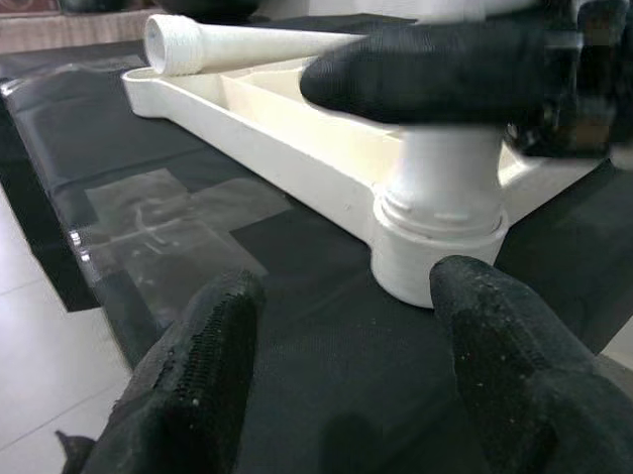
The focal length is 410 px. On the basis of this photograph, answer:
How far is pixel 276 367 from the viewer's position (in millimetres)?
152

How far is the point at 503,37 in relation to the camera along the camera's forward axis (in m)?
0.093

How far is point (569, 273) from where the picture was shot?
0.640ft

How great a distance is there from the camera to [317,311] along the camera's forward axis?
6.91 inches

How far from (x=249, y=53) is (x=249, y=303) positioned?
1.234ft

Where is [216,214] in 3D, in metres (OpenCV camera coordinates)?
(-0.058, -0.013, 0.238)

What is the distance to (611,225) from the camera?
0.747 feet

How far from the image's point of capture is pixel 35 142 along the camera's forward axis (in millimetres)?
323

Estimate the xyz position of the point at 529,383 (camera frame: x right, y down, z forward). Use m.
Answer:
(0.032, 0.022, 0.059)

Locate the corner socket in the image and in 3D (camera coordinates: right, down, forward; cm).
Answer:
(407, 262), at (3.7, 1.0, 16.2)

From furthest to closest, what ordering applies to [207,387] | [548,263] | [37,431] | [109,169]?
[37,431] > [109,169] > [548,263] > [207,387]

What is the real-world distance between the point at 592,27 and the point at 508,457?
0.095 m

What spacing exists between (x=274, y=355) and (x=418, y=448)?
0.199 feet

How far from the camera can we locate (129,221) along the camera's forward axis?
231 mm

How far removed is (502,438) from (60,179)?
0.299m

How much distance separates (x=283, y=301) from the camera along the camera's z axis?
0.180 metres

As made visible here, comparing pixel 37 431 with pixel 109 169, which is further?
pixel 37 431

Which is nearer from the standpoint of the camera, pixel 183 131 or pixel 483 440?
pixel 483 440
